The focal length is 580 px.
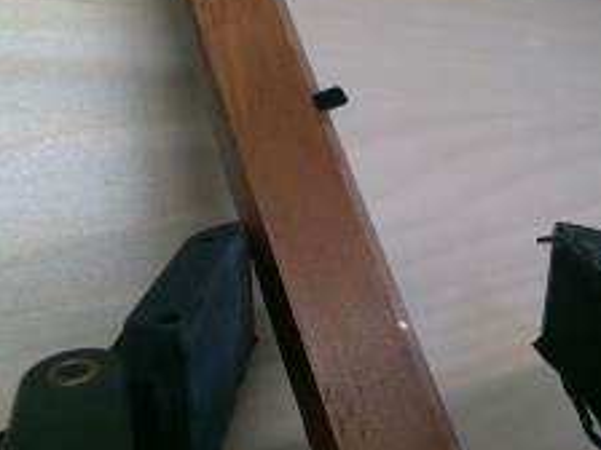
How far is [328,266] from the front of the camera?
0.275 ft

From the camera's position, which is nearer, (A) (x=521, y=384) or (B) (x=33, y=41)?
(B) (x=33, y=41)

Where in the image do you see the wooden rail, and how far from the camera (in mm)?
(320, 306), 81 mm

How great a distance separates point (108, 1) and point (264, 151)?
69 millimetres

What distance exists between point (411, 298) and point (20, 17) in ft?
0.342

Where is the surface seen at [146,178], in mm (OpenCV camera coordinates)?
(-31, -10, 123)

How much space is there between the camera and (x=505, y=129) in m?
0.176

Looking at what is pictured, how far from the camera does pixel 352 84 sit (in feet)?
0.509

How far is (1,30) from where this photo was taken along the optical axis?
0.121 metres

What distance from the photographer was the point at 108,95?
12.5cm

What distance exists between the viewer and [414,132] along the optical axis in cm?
15.9

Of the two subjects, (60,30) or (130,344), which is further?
(60,30)

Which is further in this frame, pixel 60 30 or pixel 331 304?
pixel 60 30

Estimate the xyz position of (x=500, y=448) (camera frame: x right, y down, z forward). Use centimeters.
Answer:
(4.8, 5.4, 13.6)

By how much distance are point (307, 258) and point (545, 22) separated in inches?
6.68

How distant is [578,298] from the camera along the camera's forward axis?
86 millimetres

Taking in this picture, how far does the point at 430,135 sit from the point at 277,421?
89mm

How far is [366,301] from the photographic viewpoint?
84mm
